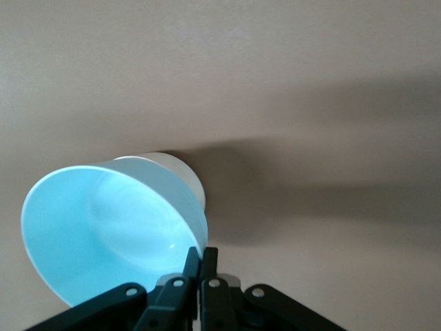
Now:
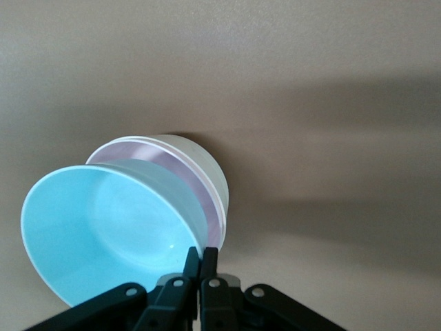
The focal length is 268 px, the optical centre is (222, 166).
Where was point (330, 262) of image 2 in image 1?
[287, 249]
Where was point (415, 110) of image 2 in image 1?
[334, 132]
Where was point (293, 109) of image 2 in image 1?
[249, 133]
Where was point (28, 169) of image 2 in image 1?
hidden
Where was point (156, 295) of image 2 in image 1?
on the gripper
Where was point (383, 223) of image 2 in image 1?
[322, 217]
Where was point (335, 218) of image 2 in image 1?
[287, 215]
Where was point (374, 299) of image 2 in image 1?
[323, 278]
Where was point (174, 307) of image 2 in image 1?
on the gripper
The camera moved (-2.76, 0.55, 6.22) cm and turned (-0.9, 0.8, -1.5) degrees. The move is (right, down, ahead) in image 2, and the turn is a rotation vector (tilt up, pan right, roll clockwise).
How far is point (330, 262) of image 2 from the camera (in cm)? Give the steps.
In image 1: (287, 249)
Lens distortion: small
Corrected for the turn = (287, 249) rotated by (0.9, -0.8, 1.5) degrees = (281, 246)
Disparity in x = 281 - 330 = -49 px
Pixels from centre = 281 - 222 = 59 px
Depth = (focal length * move right - pixels from centre * move ahead) / disparity = (268 * (-2.76) - 59 * 6.22) / (-49) = (-739.68 - 366.98) / (-49) = -1106.66 / (-49) = 22.6 cm
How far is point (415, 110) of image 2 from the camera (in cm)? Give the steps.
In image 1: (334, 132)
Lens distortion: small
Corrected for the turn = (334, 132) rotated by (0.9, -0.8, 1.5) degrees = (331, 131)
Disparity in x = 331 - 415 = -84 px
Pixels from centre = 331 - 222 = 109 px
Depth = (focal length * move right - pixels from centre * move ahead) / disparity = (268 * (-2.76) - 109 * 6.22) / (-84) = (-739.68 - 677.98) / (-84) = -1417.66 / (-84) = 16.9 cm
